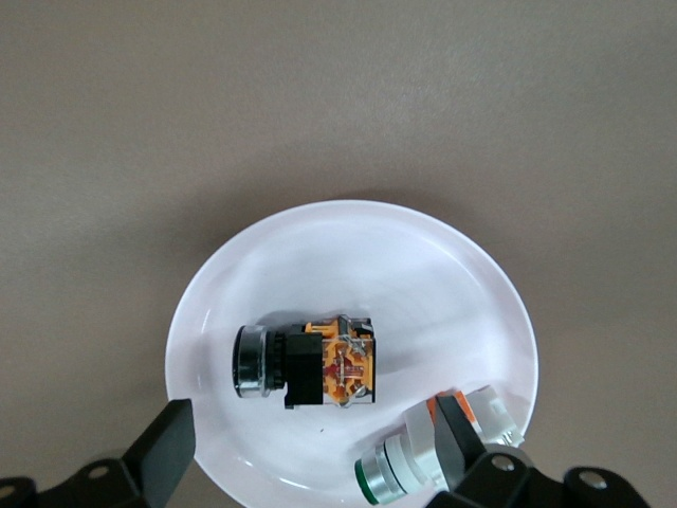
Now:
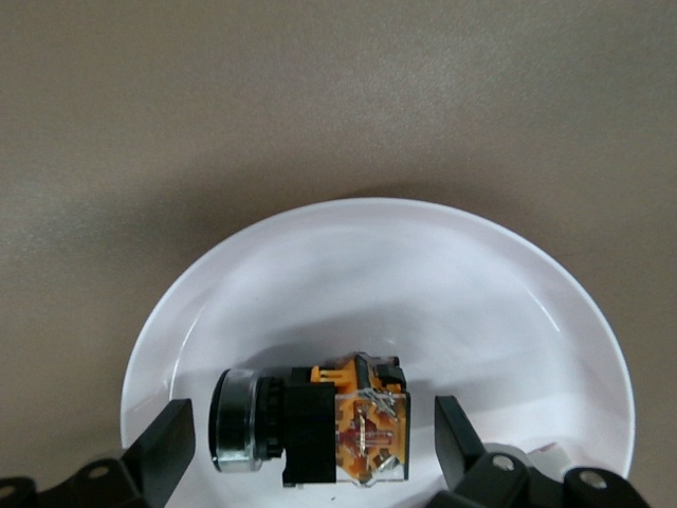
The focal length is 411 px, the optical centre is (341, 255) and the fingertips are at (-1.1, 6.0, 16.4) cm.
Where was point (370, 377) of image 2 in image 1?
[349, 330]
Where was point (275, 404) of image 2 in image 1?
[279, 348]
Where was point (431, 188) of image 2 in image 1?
[393, 193]
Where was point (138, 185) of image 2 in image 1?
[179, 190]
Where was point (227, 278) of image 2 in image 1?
[244, 258]
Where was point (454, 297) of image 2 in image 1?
[412, 274]
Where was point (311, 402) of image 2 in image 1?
[306, 346]
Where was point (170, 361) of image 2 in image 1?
[199, 322]
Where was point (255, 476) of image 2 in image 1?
[265, 401]
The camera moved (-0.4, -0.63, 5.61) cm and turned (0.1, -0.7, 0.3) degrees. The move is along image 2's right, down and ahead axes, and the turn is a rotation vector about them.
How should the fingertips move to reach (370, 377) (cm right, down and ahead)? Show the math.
Match in image 1: (349, 330)
Lens distortion: small
With the camera's turn undone = (349, 330) rotated by (-0.1, 0.7, -0.3) degrees = (354, 331)
Disparity in y = 331 - 377 = -46 px
Pixels from centre = 331 - 255 = 76 px
Depth = (focal length · move down - pixels from centre · move ahead) / disparity = (411 · (-0.63) - 76 · 5.61) / (-46) = (-258.93 - 426.36) / (-46) = -685.29 / (-46) = 14.9 cm
Right of the camera = (x - centre x) · depth / focal length = (370 - 341) · 14.9 / 411 = 1.1 cm
Down from the camera = (y - centre y) · depth / focal length = (377 - 255) · 14.9 / 411 = 4.4 cm
Offset = (right, down, depth) - fingertips = (1.1, 4.4, 14.9) - (-1.1, 6.0, 16.4) = (2.2, -1.6, -1.5) cm
Would closing now pinch that exact spot? maybe
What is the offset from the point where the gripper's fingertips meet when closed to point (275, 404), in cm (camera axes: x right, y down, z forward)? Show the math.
Match in image 1: (279, 348)
Lens distortion: small
With the camera's turn undone = (279, 348) rotated by (-0.1, 0.7, -0.3) degrees = (285, 349)
Disparity in y = 349 - 404 = -55 px
Pixels from centre = 349 - 255 = 94 px
Depth = (focal length · move down - pixels from centre · move ahead) / disparity = (411 · (-0.63) - 94 · 5.61) / (-55) = (-258.93 - 527.34) / (-55) = -786.27 / (-55) = 14.3 cm
Right of the camera = (x - centre x) · depth / focal length = (275 - 341) · 14.3 / 411 = -2.3 cm
Down from the camera = (y - centre y) · depth / focal length = (404 - 255) · 14.3 / 411 = 5.2 cm
Offset = (right, down, depth) - fingertips = (-2.3, 5.2, 14.3) - (-1.1, 6.0, 16.4) = (-1.2, -0.8, -2.1) cm
Would closing now pinch that exact spot? maybe
